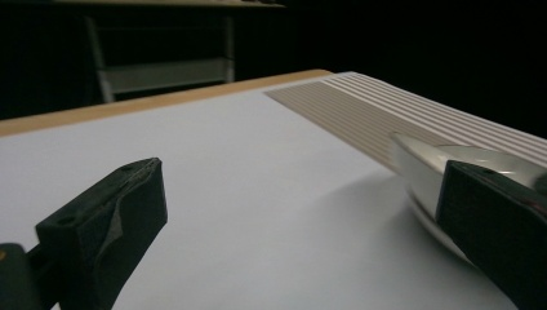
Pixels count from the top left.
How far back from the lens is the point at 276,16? approximately 4.7 ft
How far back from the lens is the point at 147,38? approximately 5.0 ft
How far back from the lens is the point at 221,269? approximately 0.7 ft
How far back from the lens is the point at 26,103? approximately 4.2 ft
